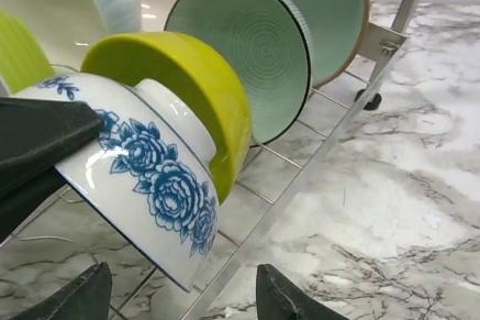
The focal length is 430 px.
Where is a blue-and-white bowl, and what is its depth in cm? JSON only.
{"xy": [145, 178], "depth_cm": 14.9}
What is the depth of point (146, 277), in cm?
29.4
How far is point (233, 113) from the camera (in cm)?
21.5
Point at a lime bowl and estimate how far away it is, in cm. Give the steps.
Pixel: (174, 75)
Endpoints: (122, 34), (245, 152)
Size in pixels = sqrt((245 - 122)^2 + (152 - 34)^2) = 170 px
Actual size ≈ 8.5 cm
Distance from the camera = focal length * actual size / size in pixels = 430 * 8.5 / 170 = 21.5 cm
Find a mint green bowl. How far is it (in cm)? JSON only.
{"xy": [288, 30], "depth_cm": 25.0}
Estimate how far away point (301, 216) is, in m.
0.33
